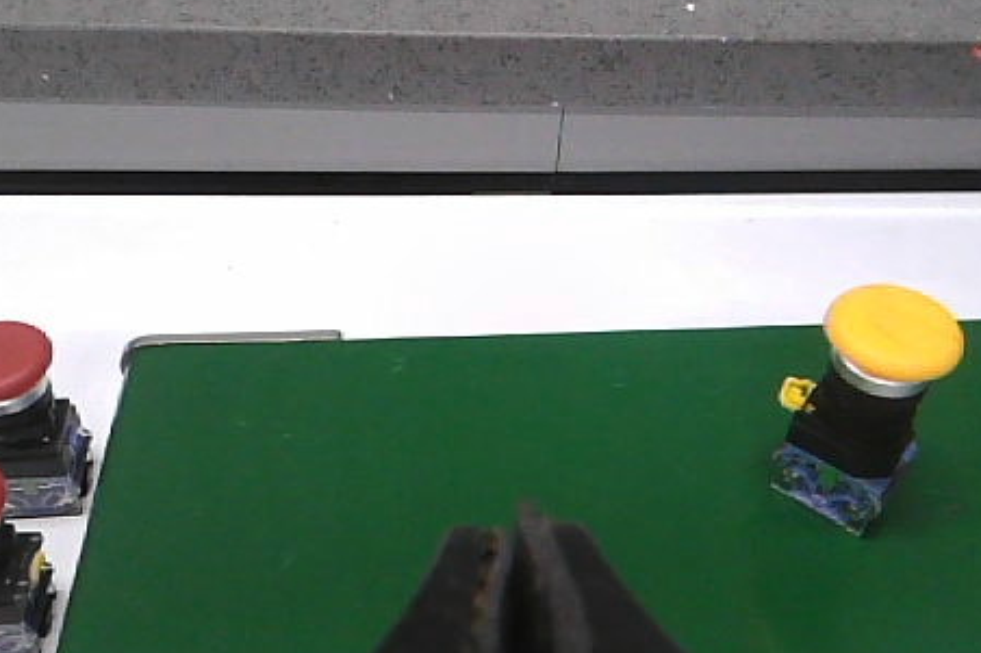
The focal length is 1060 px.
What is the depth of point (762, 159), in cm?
59.0
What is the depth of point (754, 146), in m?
0.582
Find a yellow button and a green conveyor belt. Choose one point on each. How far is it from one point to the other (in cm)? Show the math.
Yellow button: at (893, 333), depth ~ 30.7 cm
Green conveyor belt: at (285, 484), depth ~ 34.8 cm
Offset in the image plane ~ 19.0 cm
Depth offset = 34.8 - 30.7 = 4.1 cm
Straight-line distance = sqrt(offset in the image plane**2 + depth offset**2) = sqrt(19.0**2 + 4.1**2) = 19.4 cm
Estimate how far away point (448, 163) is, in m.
0.577
